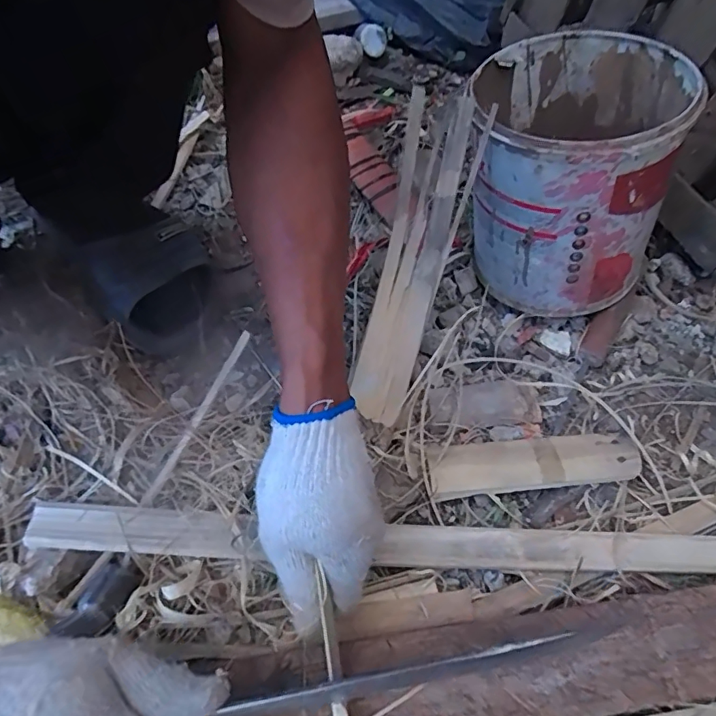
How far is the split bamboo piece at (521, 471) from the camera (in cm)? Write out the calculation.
Edge pixels: (429, 474), (640, 457)
True size ≈ 18.3 cm
Size in pixels = √((640 - 429)² + (474 - 457)²) = 212 px
Focal length ≈ 510 px
Distance = focal length · true size / size in pixels = 510 · 18.3 / 212 = 44.0 cm
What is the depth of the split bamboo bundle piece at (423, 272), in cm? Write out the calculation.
Edge pixels: (467, 90), (364, 418)
True size ≈ 29.3 cm
Size in pixels = √((467 - 364)² + (418 - 90)²) = 344 px
Distance = focal length · true size / size in pixels = 510 · 29.3 / 344 = 43.4 cm
